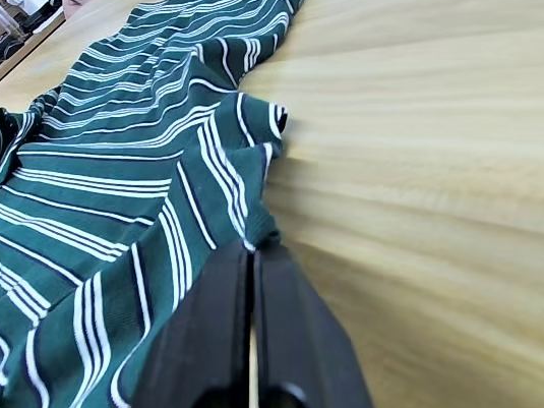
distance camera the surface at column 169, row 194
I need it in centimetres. 14.3
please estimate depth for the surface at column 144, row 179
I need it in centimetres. 17.0
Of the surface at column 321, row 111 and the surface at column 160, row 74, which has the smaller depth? surface at column 321, row 111
